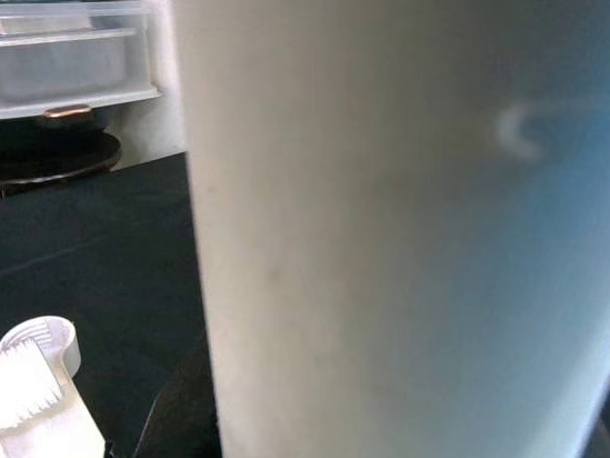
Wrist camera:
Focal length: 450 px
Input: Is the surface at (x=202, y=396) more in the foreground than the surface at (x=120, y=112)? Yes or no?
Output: Yes.
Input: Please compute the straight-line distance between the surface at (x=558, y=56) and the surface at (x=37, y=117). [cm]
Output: 70 cm.
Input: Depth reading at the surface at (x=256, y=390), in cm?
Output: 6 cm.
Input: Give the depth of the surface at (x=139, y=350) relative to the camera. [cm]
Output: 38 cm.
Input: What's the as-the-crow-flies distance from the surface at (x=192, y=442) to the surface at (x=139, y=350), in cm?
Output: 35 cm.
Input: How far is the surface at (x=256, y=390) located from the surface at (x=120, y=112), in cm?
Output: 86 cm.
